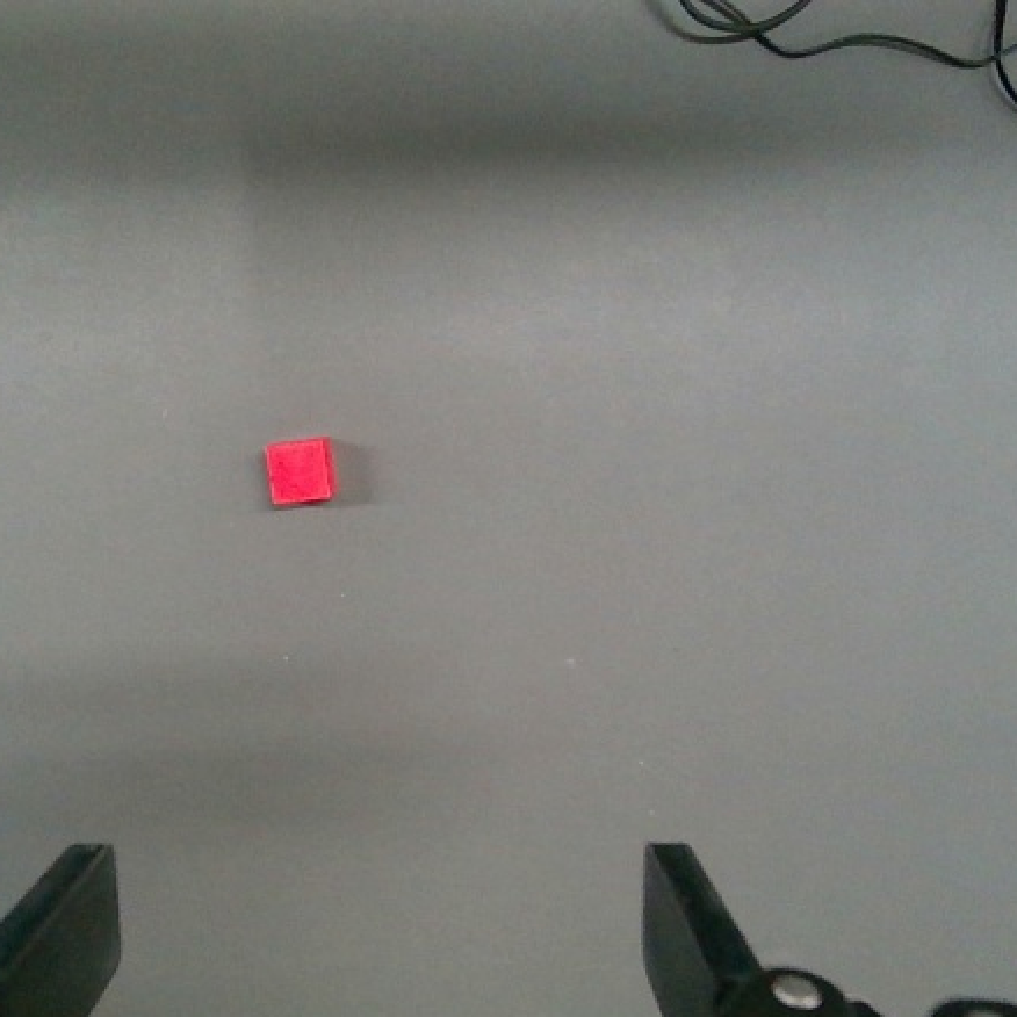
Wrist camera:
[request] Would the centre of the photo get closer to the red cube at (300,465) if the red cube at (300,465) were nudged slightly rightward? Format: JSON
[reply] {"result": "yes"}
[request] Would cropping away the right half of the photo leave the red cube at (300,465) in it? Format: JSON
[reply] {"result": "yes"}
